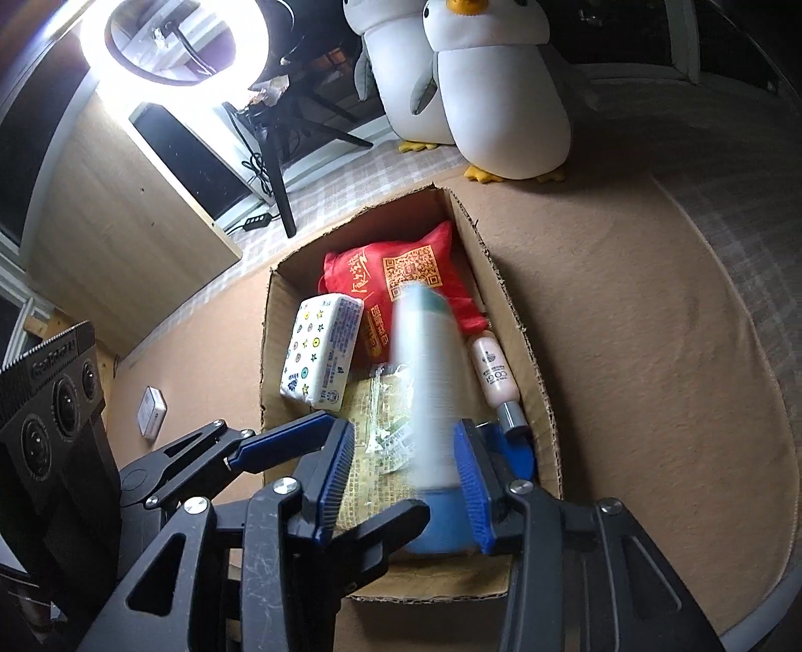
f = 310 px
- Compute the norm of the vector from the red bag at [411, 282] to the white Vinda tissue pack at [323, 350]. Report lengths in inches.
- Estimated: 2.9 in.
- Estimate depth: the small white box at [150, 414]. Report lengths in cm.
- The small white box at [150, 414] sits about 36.1 cm away.
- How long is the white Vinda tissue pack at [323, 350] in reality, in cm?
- Roughly 7.6 cm.
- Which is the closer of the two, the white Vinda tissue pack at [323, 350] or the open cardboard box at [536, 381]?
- The open cardboard box, I think.
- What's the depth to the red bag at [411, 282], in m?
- I'd estimate 0.205 m.
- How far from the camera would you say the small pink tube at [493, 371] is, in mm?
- Depth: 173 mm.
